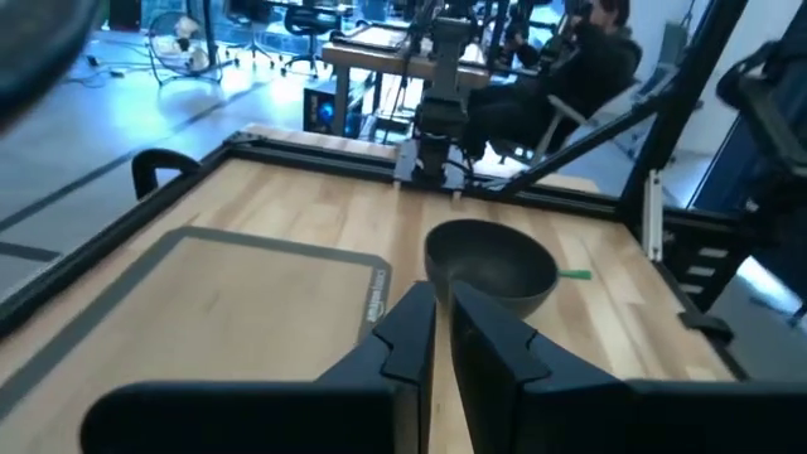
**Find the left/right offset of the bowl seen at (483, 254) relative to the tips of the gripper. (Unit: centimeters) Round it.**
Right 9 cm.

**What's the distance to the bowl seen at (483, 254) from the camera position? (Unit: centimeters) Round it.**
51 cm.

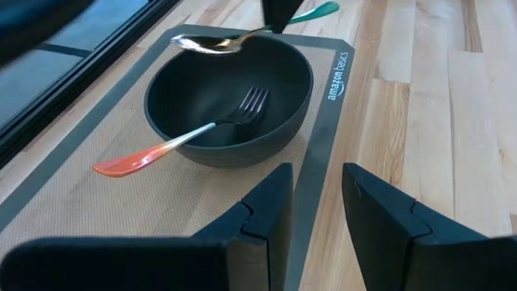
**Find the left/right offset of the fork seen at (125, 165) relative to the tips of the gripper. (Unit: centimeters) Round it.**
Left 11 cm.

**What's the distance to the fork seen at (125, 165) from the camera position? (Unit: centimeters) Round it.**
18 cm.

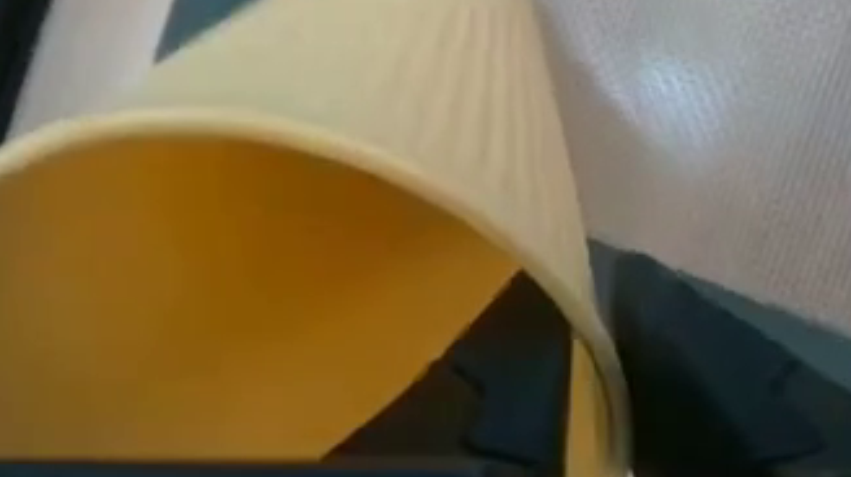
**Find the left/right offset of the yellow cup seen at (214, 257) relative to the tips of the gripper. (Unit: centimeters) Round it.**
Left 6 cm.

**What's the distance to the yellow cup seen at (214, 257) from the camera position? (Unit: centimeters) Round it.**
15 cm.

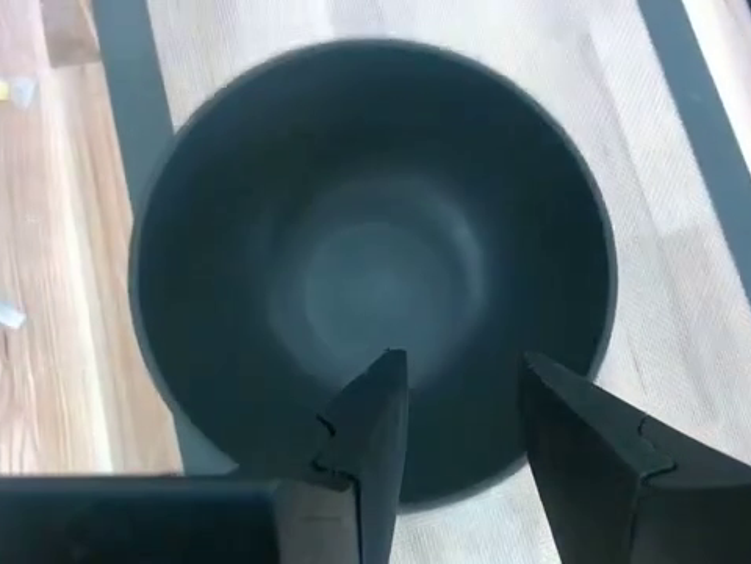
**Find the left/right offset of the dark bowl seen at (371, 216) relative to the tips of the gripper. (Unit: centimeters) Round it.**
Left 3 cm.

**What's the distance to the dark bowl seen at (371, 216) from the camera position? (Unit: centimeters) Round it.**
21 cm.

